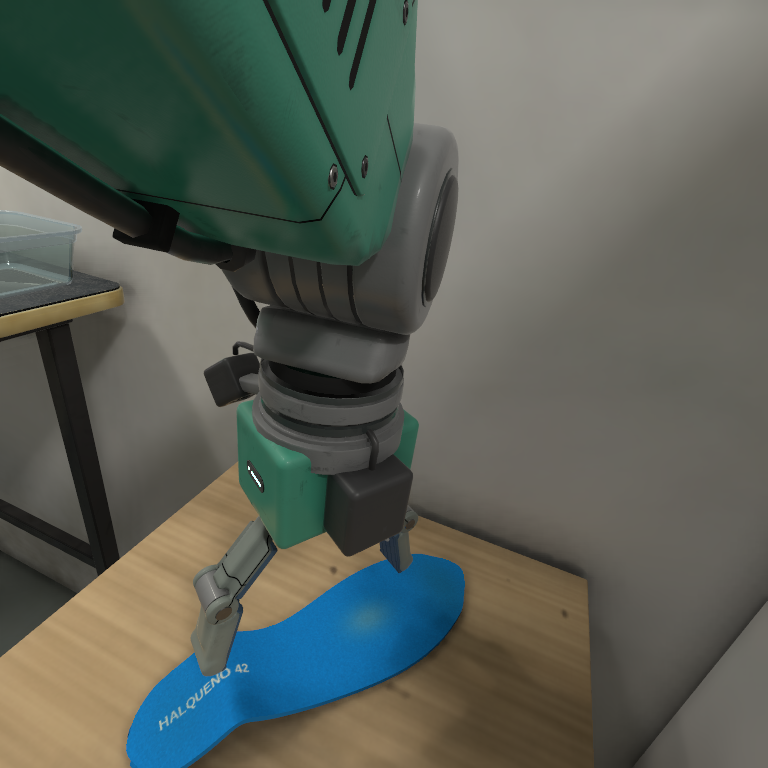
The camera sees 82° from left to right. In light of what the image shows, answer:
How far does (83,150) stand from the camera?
2.84 inches

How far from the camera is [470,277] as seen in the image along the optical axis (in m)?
0.33

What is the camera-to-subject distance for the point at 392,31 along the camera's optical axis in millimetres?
85

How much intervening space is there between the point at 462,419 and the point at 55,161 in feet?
1.10

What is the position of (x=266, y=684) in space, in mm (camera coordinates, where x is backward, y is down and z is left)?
(-258, 178, 70)

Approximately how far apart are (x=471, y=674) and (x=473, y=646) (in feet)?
0.07

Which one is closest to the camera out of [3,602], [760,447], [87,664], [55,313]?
[87,664]

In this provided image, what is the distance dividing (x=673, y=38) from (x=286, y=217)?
283 millimetres

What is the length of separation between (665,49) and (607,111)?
3.7 centimetres

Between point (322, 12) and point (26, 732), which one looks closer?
point (322, 12)

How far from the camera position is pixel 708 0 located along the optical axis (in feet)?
0.74

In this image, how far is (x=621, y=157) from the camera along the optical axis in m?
0.27

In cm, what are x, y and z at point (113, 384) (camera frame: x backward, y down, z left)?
(-53.6, 0.1, 33.2)

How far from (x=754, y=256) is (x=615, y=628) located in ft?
1.09

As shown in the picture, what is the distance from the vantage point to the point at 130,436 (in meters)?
0.56

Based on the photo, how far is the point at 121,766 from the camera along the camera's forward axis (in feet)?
0.75

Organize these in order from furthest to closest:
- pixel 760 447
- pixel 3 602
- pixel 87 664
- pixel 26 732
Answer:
pixel 3 602 > pixel 760 447 > pixel 87 664 > pixel 26 732

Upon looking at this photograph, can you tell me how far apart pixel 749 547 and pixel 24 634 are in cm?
103.3

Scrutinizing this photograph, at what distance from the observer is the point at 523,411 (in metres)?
0.35

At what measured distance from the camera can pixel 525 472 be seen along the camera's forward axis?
373 millimetres

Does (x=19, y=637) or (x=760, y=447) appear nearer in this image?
(x=760, y=447)

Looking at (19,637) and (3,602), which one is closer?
(19,637)

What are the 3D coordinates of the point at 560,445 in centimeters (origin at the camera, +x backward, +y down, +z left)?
(-35.2, 5.0, -14.2)
